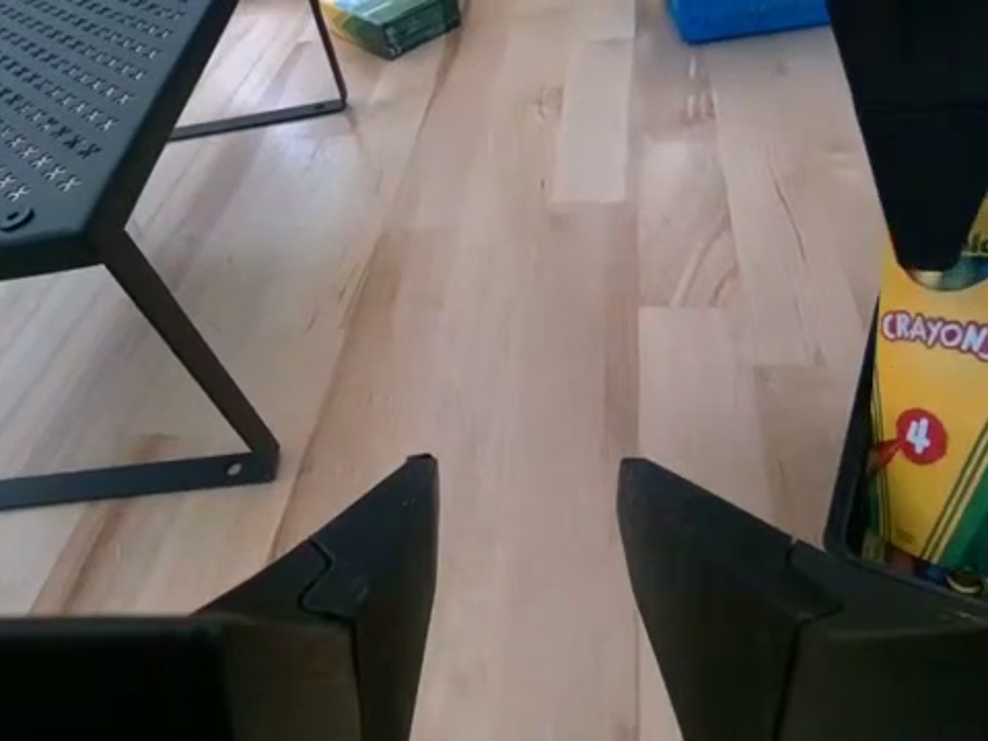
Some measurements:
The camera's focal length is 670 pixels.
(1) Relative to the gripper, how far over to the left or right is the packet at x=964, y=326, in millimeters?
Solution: right 102 millimeters
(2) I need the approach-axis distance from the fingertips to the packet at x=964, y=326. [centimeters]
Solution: 4.9 centimeters
